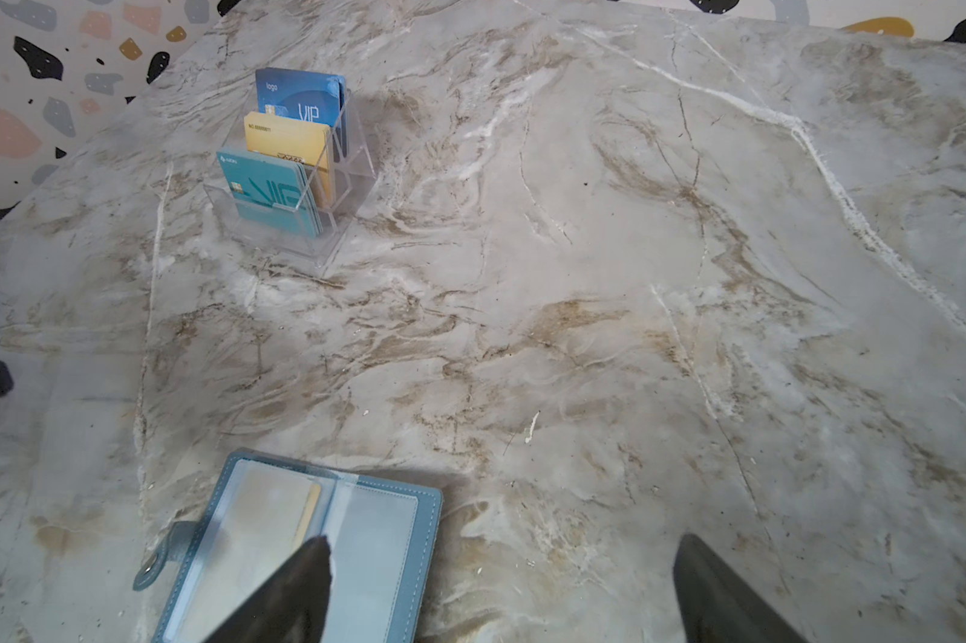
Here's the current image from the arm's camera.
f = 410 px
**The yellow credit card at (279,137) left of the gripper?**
Yep

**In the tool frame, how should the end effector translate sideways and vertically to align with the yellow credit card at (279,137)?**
18 centimetres to the left; 7 centimetres up

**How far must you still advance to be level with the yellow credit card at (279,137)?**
Around 28 centimetres

